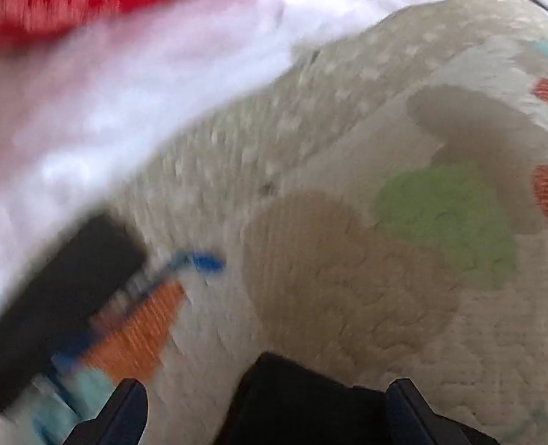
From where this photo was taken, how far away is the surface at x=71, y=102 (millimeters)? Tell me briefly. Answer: The camera sees the surface at x=71, y=102 at a depth of 423 millimeters.
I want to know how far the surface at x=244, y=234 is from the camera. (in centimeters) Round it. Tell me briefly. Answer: Along the camera's viewing axis, the surface at x=244, y=234 is 23 centimeters out.
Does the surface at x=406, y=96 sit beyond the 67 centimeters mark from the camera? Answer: No.
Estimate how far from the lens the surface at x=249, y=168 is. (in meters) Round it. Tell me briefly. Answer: The surface at x=249, y=168 has a depth from the camera of 0.26 meters.
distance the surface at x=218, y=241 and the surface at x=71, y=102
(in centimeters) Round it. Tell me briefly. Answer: Taking depth into account, the surface at x=218, y=241 and the surface at x=71, y=102 are 35 centimeters apart.
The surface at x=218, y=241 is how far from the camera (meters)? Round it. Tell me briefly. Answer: From the viewpoint of this photo, the surface at x=218, y=241 is 0.23 meters away.
